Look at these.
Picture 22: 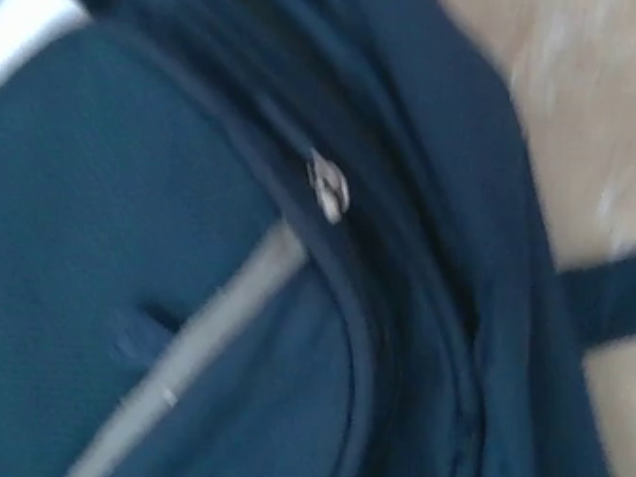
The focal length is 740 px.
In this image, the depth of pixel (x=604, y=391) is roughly 0.204 m.
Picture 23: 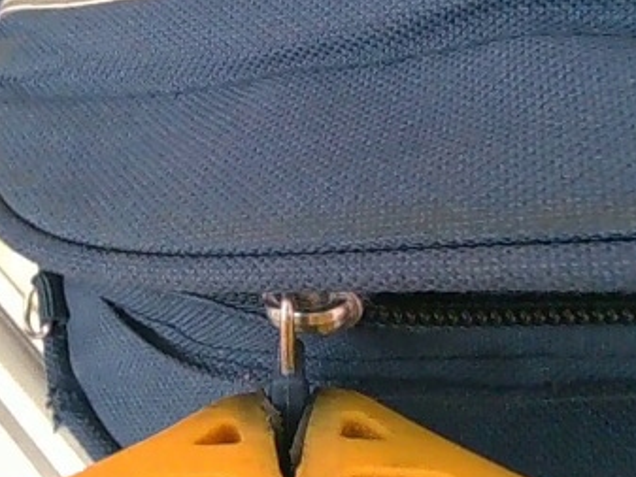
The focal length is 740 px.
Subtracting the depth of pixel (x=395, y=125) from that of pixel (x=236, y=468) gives -0.033 m.
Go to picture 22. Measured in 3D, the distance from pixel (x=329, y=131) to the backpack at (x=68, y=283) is 0.078 m.
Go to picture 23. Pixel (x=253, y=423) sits 0.084 m from the camera.
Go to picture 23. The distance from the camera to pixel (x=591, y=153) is 0.100 m.
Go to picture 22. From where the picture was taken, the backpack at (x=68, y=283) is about 0.191 m away.
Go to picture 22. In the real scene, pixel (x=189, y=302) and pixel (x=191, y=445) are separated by 0.033 m, point to point.
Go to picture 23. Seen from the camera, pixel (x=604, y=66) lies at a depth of 0.107 m.
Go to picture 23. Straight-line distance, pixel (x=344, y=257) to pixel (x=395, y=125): 0.022 m.
